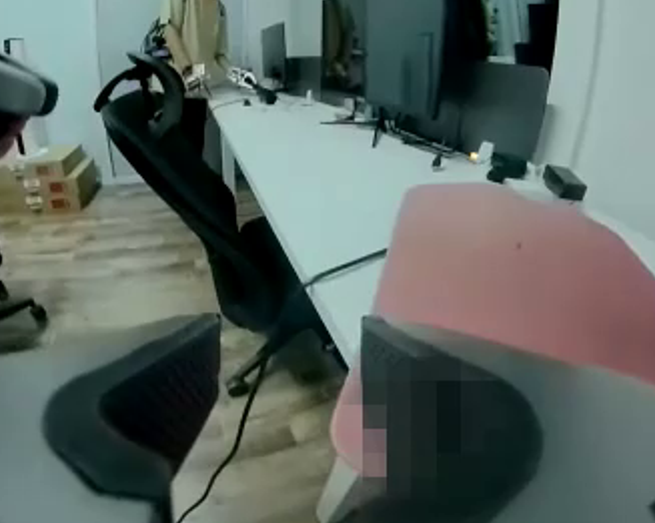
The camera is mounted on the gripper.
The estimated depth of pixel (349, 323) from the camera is 0.283 metres.
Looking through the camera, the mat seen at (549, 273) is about 0.350 metres away.
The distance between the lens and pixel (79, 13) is 1.206 metres.
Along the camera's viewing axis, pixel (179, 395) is 0.075 metres out.
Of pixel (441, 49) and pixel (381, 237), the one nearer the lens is pixel (381, 237).
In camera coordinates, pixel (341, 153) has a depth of 0.709 metres.
